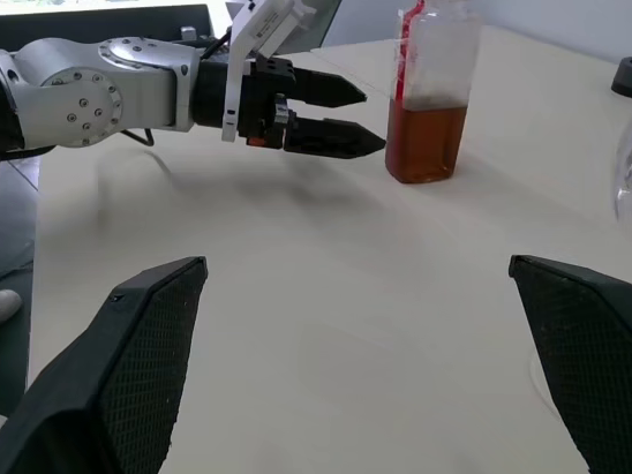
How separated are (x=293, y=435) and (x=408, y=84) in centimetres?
25.6

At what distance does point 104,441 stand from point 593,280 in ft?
0.258

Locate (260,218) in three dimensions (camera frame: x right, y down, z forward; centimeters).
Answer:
(-4.3, -1.4, 35.0)

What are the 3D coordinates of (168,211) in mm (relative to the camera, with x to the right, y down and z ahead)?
(-117, -20, 359)

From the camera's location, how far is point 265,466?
0.202 metres

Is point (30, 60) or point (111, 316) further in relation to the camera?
point (30, 60)

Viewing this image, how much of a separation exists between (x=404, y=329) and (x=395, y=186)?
15.7 cm

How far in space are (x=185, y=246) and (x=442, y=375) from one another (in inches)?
7.61

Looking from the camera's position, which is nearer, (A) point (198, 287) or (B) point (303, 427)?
(A) point (198, 287)

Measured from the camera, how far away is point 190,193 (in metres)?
0.380

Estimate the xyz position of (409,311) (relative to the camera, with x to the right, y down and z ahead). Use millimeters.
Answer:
(56, 45, 273)

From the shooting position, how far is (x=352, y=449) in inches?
8.19

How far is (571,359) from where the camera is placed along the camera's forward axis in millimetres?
80

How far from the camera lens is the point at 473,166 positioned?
0.412 m

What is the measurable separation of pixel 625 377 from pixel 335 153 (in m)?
0.308

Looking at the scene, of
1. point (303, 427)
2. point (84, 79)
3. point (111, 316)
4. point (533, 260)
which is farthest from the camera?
point (84, 79)

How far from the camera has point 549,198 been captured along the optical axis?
36.9 cm

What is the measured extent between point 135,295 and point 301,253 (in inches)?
9.69

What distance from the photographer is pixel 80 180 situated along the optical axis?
402 millimetres

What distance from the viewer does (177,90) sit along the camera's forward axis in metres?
0.325

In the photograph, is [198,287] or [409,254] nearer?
[198,287]

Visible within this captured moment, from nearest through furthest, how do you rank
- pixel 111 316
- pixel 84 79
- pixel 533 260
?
pixel 111 316 < pixel 533 260 < pixel 84 79

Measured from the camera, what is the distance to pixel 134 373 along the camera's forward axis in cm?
6.7
